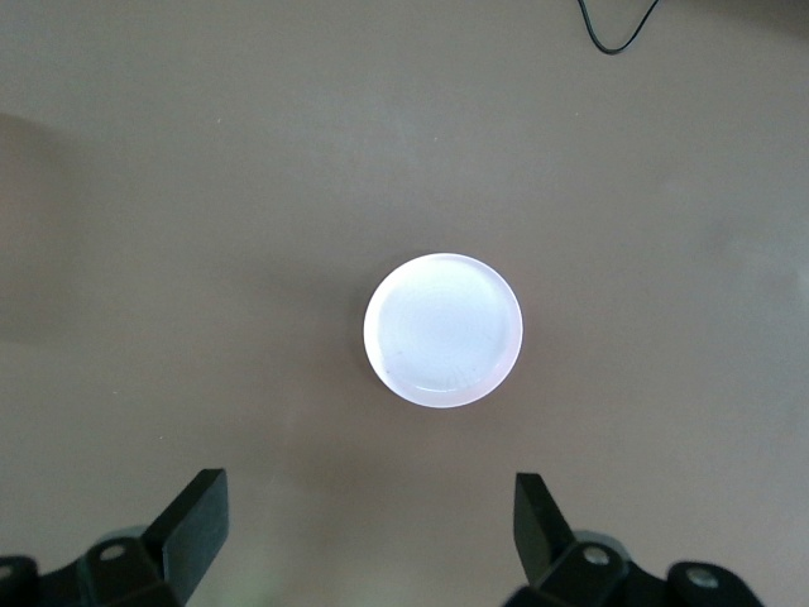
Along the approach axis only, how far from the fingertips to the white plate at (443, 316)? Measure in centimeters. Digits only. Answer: 42.0
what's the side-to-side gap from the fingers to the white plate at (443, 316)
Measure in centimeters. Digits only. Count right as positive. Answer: 5.7
